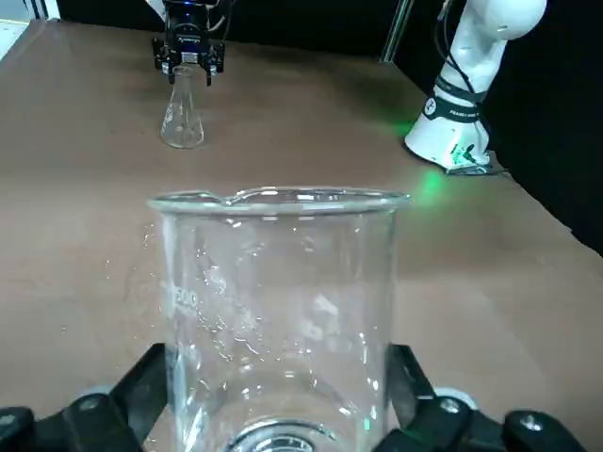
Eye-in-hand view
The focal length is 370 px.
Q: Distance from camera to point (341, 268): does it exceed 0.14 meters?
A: Yes.
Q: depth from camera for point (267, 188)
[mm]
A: The depth is 680 millimeters.
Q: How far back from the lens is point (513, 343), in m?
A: 0.541 meters, roughly.
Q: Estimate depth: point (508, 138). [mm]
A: 934 millimeters from the camera.
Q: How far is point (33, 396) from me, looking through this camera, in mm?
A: It's 376 millimeters away.
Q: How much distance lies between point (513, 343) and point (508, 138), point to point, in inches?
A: Looks like 23.8 inches.
